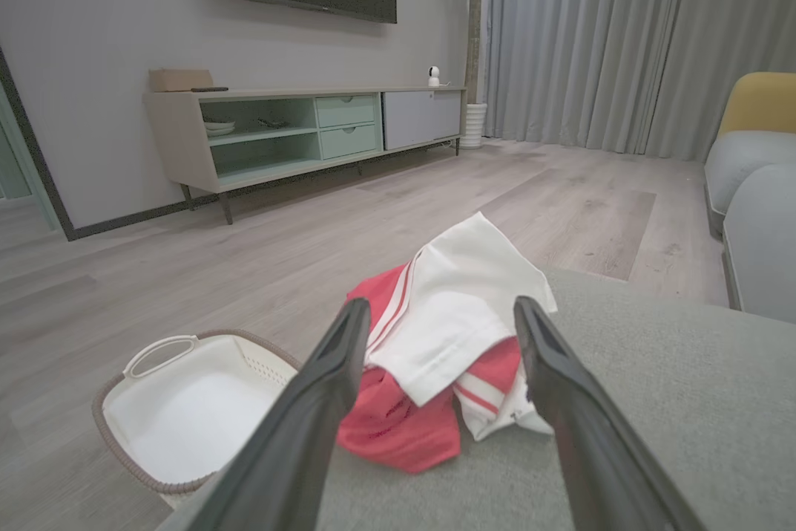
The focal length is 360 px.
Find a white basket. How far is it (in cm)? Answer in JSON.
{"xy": [180, 411], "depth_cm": 57.0}
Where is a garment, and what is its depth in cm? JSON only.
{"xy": [443, 353], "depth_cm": 21.4}
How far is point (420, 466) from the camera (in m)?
0.198
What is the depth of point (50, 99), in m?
1.188
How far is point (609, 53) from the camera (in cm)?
300.9
